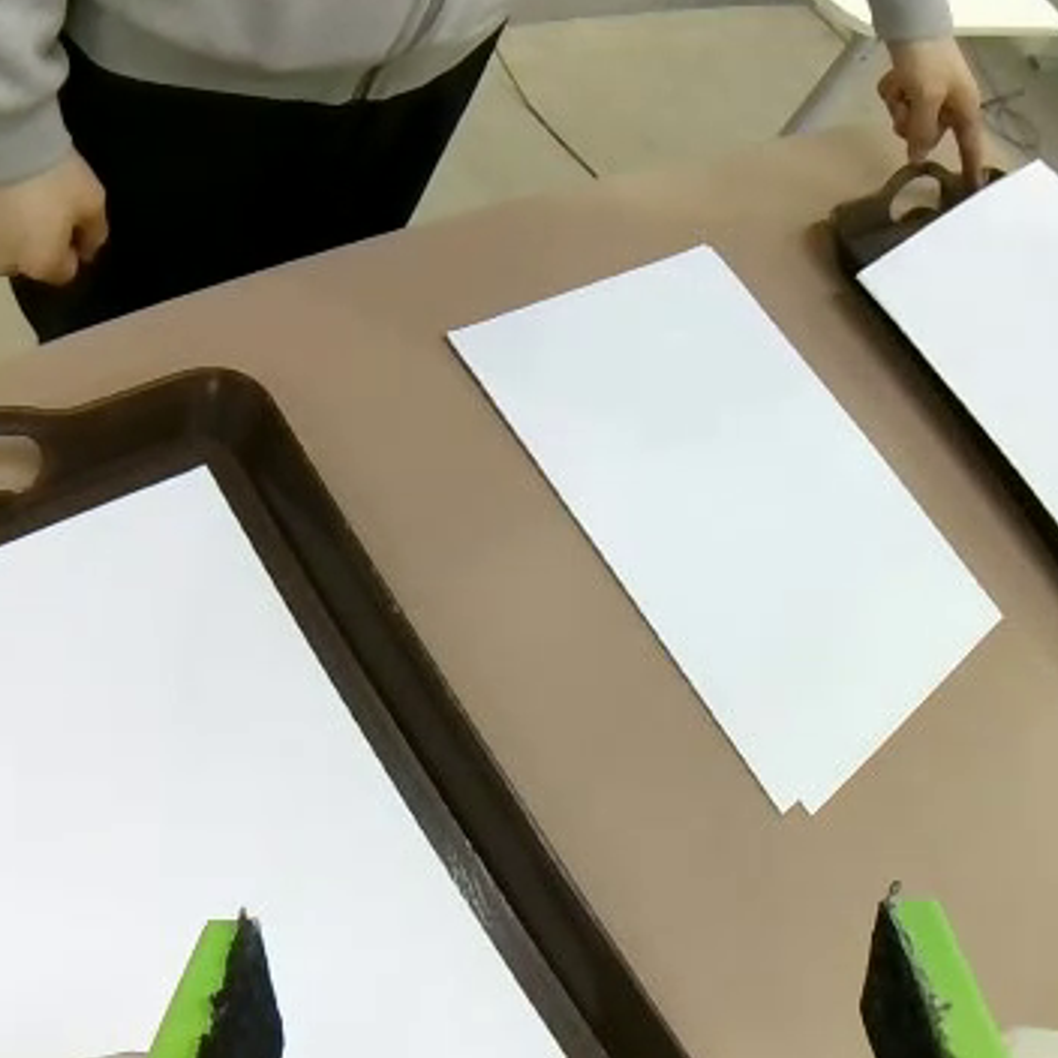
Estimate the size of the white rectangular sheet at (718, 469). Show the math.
Real size ≈ 30.0 cm
Opposite edges: (589, 285), (897, 723)
Size in pixels = √((897 - 589)² + (723 - 285)²) = 535 px
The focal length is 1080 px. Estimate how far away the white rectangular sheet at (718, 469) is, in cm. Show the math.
Depth = focal length · real size / size in pixels = 1080 · 30.0 / 535 = 60.6 cm
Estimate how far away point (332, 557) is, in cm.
45.5
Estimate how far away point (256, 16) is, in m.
0.50
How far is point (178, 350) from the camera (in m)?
0.49
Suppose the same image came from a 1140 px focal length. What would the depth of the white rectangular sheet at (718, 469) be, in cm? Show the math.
Depth = focal length · real size / size in pixels = 1140 · 30.0 / 535 = 63.9 cm
